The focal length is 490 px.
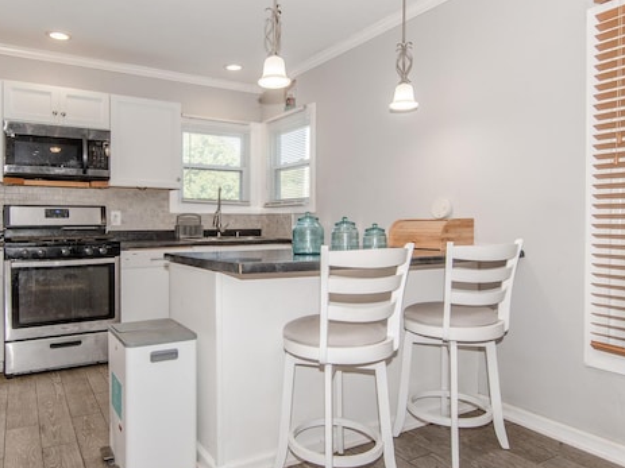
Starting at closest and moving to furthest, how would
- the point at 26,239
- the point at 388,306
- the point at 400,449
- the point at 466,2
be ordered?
the point at 388,306 < the point at 400,449 < the point at 466,2 < the point at 26,239

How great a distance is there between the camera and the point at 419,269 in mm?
2475

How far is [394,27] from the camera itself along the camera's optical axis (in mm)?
3454

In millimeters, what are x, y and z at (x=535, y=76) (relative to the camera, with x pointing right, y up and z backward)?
(1134, 813, -2609)

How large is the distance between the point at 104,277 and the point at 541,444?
2.97m

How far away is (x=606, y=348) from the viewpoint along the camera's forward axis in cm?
230

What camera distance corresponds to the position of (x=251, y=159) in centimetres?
509

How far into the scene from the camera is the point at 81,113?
3854 millimetres

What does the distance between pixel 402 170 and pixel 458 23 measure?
0.96 metres

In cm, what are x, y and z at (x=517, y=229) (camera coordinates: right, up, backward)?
(108, 2, -269)

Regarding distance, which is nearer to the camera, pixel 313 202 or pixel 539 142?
pixel 539 142

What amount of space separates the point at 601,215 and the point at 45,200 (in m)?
3.93

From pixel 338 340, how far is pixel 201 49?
3.04 m

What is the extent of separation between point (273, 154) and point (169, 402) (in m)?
3.38

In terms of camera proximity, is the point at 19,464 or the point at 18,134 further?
the point at 18,134

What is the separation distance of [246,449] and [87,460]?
75 centimetres

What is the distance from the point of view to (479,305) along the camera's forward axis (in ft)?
7.45

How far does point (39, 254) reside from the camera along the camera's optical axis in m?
3.28

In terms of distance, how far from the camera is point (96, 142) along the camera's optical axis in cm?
384

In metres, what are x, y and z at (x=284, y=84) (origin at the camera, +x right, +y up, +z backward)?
(-0.13, 0.68, -2.19)

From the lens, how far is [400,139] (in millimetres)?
3419

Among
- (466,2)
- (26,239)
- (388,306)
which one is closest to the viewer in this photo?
(388,306)

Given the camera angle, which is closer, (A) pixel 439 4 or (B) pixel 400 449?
(B) pixel 400 449
